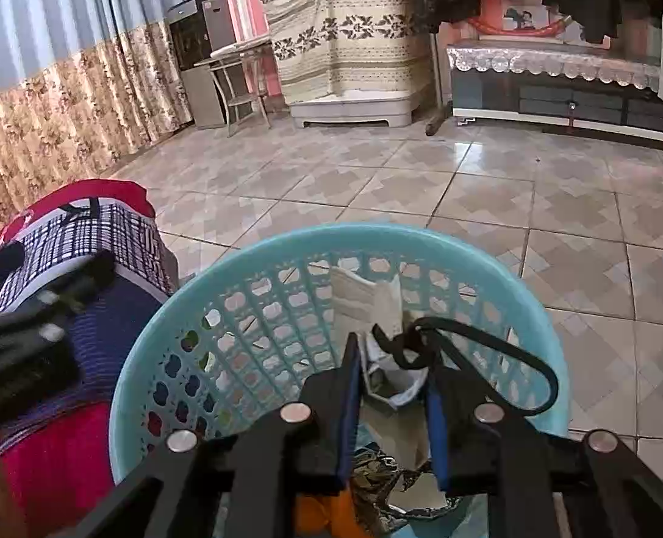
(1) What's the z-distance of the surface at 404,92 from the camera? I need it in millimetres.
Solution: 1682
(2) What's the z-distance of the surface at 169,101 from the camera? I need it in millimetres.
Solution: 2578
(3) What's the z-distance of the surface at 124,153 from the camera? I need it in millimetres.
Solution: 2442
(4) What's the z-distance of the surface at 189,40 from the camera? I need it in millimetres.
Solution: 2267
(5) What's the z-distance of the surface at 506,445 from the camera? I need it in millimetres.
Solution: 62
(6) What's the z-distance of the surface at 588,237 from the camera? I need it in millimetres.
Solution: 892
